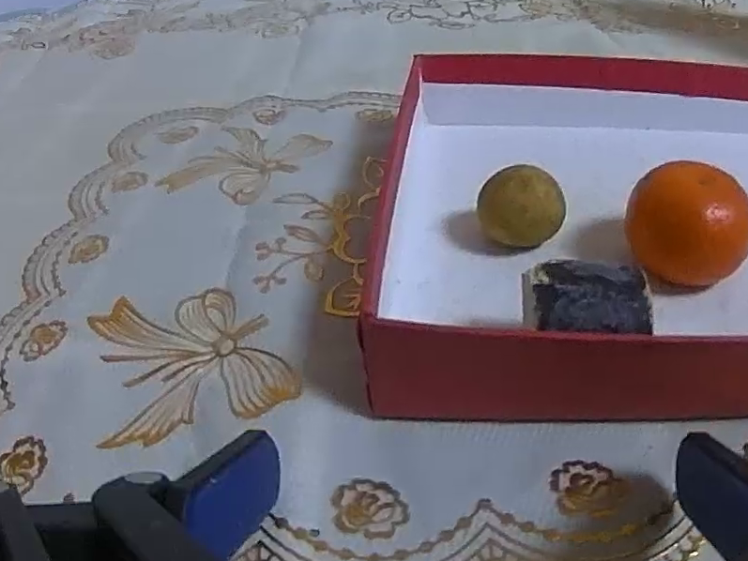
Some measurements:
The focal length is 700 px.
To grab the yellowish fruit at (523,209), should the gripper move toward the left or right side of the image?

Right.

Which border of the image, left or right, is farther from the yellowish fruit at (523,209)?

Left.

